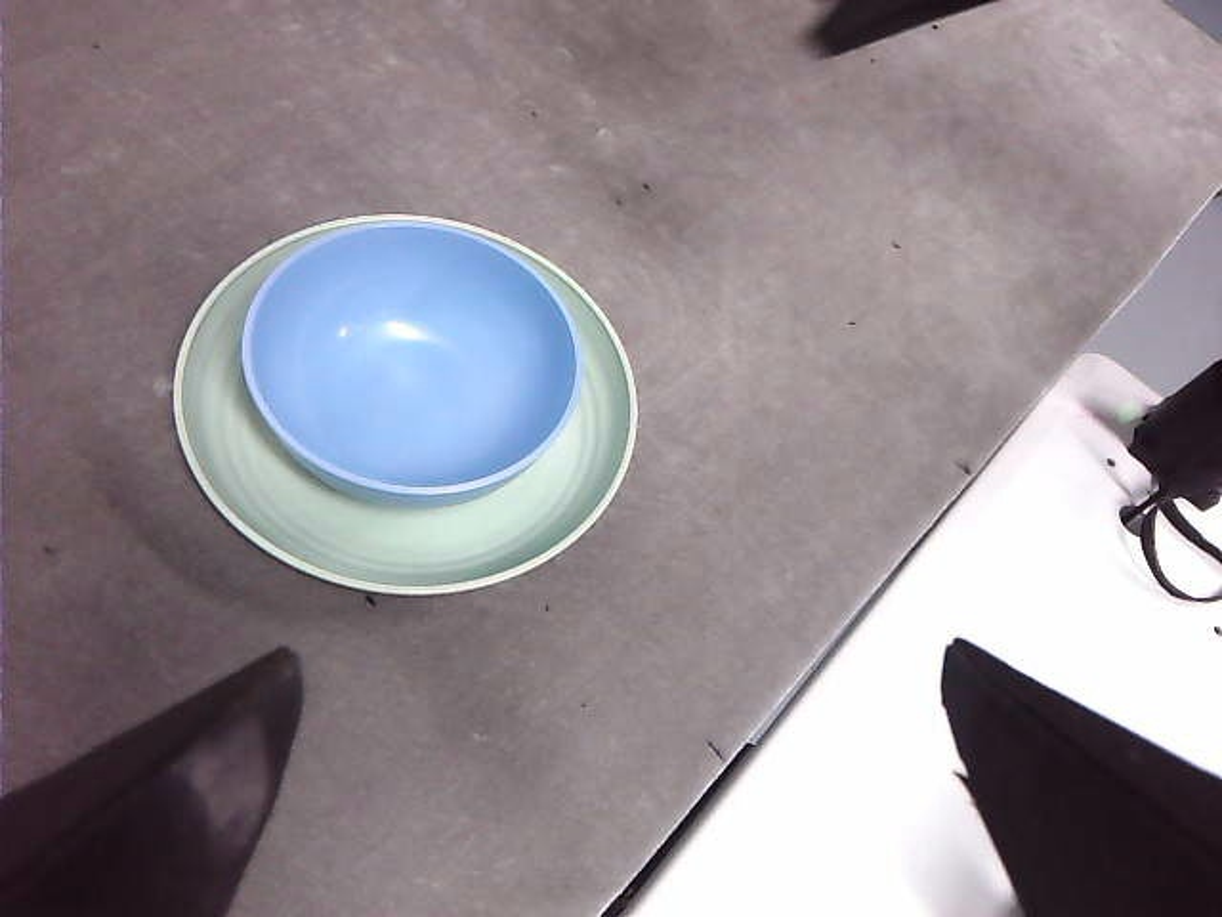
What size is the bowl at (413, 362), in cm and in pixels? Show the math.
Physical size ≈ 14.0 cm
Edge pixels: (243, 362), (579, 362)
Size in pixels = 579 - 243 = 336 px
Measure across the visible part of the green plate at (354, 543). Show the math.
Physical size ≈ 19.7 cm
Edge pixels: (177, 375), (633, 435)
Size in pixels = √((633 - 177)² + (435 - 375)²) = 460 px
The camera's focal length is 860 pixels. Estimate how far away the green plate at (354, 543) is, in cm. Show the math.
Distance = focal length × physical size / size in pixels = 860 × 19.7 / 460 = 36.8 cm
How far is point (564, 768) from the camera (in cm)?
34.8
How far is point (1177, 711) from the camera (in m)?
0.433
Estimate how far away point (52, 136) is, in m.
0.435
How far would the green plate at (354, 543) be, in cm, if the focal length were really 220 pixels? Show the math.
Distance = focal length × physical size / size in pixels = 220 × 19.7 / 460 = 9.4 cm
